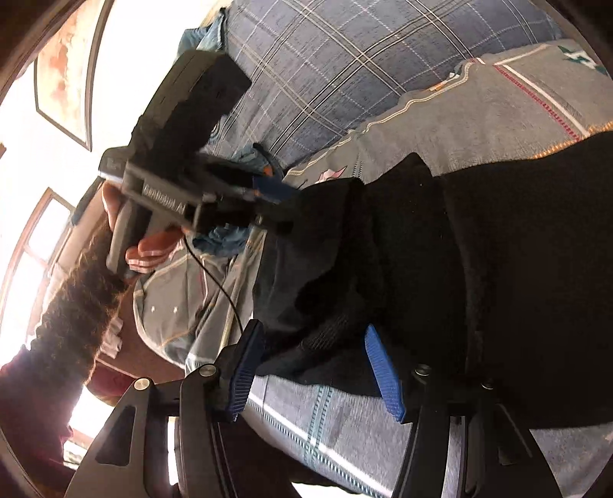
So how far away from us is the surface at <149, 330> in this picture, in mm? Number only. 448
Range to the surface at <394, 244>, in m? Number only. 0.127
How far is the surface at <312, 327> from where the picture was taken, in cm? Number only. 13.1
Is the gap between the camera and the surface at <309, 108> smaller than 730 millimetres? yes
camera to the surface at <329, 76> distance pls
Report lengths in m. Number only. 0.338
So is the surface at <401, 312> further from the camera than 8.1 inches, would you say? no
